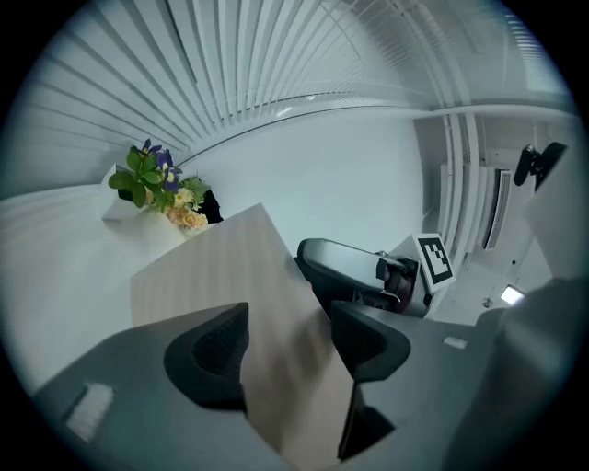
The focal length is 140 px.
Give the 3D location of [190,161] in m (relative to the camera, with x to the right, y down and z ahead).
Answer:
(-0.316, -0.215, 0.328)

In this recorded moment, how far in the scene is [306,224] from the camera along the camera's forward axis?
33.02 inches

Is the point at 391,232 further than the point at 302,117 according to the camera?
Yes

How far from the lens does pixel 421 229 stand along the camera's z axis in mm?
1414

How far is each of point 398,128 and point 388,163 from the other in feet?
1.242

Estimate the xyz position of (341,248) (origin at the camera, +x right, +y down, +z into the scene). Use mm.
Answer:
(39, 13, 115)

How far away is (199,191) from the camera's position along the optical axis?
333mm

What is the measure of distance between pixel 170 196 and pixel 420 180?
6.310 ft

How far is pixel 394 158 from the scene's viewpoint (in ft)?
3.045

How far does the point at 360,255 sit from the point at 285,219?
0.690 meters

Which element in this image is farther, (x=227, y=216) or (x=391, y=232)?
(x=391, y=232)

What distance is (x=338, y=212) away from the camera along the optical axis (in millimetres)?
892

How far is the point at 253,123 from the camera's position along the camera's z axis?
0.340 m

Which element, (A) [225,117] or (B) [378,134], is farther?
(B) [378,134]

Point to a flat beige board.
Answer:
[230, 277]

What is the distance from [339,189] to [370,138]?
1.514 feet

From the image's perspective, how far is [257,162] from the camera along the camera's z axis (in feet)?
2.087

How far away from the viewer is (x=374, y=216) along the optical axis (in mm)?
1025
